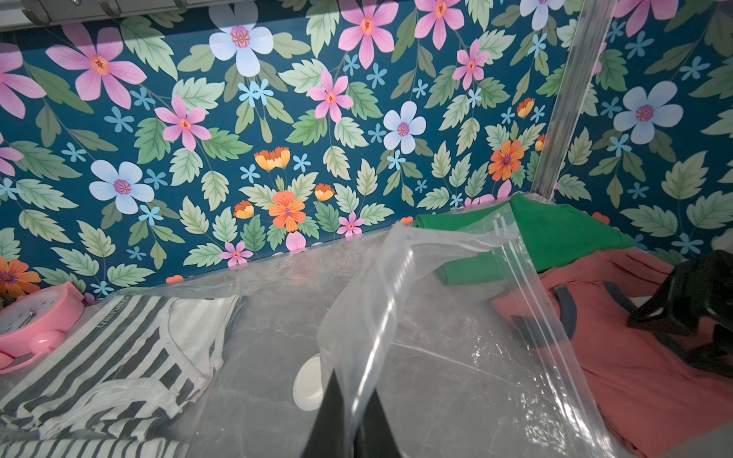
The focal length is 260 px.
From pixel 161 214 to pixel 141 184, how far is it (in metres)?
0.06

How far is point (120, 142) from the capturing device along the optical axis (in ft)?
1.28

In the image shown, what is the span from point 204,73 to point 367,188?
31.5cm

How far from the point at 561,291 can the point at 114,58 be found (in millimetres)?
665

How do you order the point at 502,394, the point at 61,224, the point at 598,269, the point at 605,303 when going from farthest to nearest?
the point at 61,224 → the point at 598,269 → the point at 605,303 → the point at 502,394

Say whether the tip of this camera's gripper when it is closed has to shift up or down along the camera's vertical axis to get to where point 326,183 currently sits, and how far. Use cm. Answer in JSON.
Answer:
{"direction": "up", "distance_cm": 13.5}

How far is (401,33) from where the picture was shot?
40.2 centimetres

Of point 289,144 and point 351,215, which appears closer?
point 289,144

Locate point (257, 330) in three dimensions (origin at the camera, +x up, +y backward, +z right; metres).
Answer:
(-0.138, -0.376, -0.143)

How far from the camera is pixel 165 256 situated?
0.48m

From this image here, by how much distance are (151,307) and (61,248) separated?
0.594 feet

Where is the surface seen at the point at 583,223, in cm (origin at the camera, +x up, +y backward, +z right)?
(1.2, -43.1, 38.8)

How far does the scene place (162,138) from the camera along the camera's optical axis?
400mm

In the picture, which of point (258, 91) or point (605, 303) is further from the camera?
point (258, 91)

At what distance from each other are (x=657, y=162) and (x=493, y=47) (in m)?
0.31

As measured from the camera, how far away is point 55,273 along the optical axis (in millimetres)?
450

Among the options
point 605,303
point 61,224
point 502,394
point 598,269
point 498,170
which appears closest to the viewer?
point 502,394

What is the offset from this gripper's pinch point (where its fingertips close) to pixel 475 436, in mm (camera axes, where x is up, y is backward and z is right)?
(-137, -152, 118)

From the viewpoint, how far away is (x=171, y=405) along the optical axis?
30.5cm

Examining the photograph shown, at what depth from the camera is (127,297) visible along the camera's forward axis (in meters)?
0.46

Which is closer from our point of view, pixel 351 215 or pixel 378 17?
pixel 378 17

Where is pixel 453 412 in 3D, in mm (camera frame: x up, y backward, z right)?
(-178, -266, 103)

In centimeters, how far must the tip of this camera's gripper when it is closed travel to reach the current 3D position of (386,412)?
22.5

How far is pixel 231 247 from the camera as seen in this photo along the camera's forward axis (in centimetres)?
50.9

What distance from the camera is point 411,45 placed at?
16.23 inches

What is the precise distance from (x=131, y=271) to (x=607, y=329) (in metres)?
0.74

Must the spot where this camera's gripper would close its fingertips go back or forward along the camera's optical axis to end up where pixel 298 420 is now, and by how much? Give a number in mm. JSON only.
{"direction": "forward", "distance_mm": 182}
